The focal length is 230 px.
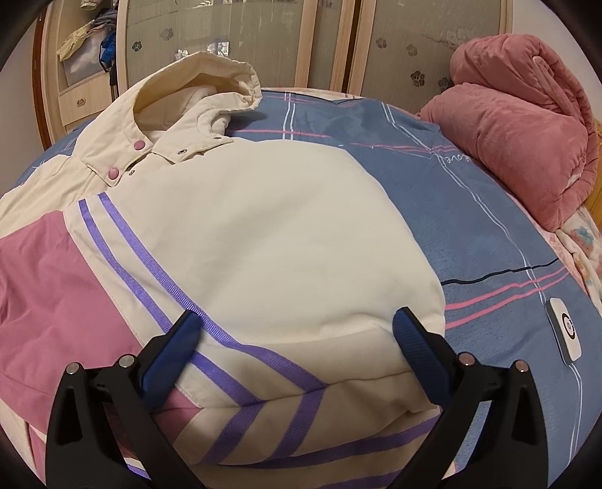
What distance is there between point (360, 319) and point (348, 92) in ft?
3.09

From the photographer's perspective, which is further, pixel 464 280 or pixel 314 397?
pixel 464 280

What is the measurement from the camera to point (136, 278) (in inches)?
4.20

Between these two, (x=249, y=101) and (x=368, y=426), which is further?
(x=249, y=101)

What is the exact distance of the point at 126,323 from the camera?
0.301ft

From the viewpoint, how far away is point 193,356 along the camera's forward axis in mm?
88

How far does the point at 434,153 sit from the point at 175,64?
1.620 ft

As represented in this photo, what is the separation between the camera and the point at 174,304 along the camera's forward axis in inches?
4.04

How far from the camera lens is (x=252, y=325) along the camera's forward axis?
9.8 centimetres

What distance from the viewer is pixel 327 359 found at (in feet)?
0.29

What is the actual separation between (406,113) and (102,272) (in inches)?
37.98

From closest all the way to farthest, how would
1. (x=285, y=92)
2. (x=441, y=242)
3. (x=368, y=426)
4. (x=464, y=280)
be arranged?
1. (x=368, y=426)
2. (x=464, y=280)
3. (x=441, y=242)
4. (x=285, y=92)

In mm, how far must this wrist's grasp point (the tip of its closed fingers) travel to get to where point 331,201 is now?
65

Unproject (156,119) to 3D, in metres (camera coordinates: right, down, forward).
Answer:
(-0.222, -0.195, 0.275)

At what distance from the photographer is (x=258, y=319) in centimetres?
9.9

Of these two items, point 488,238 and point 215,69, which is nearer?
point 488,238

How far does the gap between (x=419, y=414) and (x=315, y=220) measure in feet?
0.40

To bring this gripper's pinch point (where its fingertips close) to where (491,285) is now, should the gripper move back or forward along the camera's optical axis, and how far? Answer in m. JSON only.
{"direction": "forward", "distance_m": 0.031}

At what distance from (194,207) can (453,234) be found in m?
0.24

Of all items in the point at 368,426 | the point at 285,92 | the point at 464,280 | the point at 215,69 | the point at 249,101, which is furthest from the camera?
the point at 285,92

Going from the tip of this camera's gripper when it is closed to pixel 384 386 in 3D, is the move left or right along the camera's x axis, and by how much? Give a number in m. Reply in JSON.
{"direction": "right", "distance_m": 0.038}

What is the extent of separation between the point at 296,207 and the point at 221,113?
265mm

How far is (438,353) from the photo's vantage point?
0.07 m

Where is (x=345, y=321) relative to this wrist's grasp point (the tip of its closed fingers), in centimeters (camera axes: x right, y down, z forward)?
(2.0, -0.2, -3.0)

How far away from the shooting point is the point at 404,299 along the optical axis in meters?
0.10

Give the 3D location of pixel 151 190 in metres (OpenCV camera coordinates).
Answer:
(-0.098, -0.036, 0.130)

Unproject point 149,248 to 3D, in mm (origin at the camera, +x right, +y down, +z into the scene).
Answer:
(-85, 2, 115)
